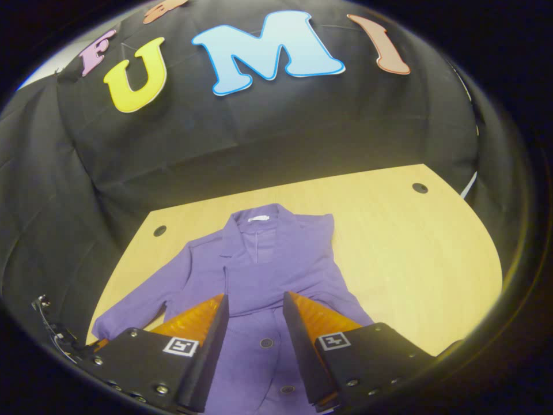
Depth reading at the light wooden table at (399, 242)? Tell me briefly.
Roughly 33.3 centimeters.

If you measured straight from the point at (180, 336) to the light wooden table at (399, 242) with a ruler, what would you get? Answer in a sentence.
They're about 41.6 centimeters apart.

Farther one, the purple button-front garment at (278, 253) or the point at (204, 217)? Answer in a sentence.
The point at (204, 217), it's more distant.

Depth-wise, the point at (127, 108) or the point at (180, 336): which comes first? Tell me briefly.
The point at (180, 336), I think.

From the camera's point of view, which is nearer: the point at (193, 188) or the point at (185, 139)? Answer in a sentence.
The point at (185, 139) sits closer.

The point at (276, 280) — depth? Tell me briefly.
27.5 centimeters or so.

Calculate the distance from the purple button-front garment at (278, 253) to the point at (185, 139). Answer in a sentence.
It comes to 48.3 centimeters.

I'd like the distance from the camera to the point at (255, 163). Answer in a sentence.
I'd estimate 56.5 centimeters.

